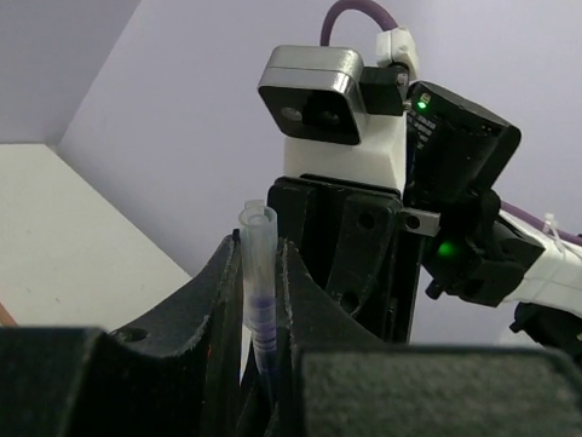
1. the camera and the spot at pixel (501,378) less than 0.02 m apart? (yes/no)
No.
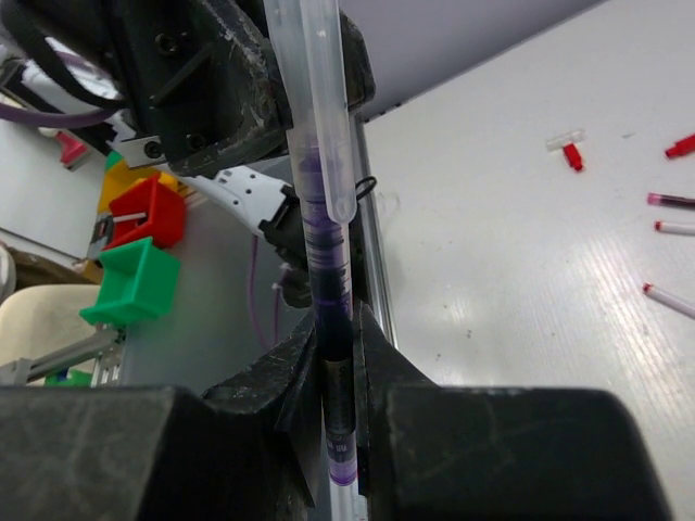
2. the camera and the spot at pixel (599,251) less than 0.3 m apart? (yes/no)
No.
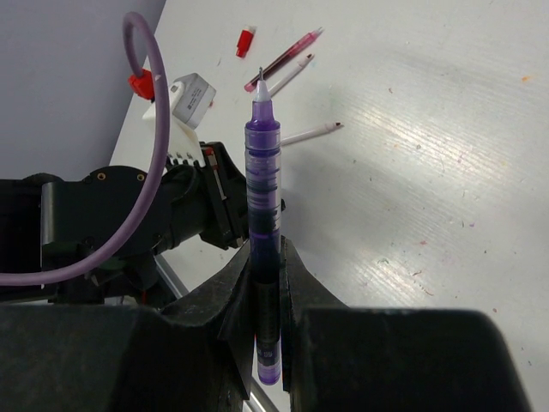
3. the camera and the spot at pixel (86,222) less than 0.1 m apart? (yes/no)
No.
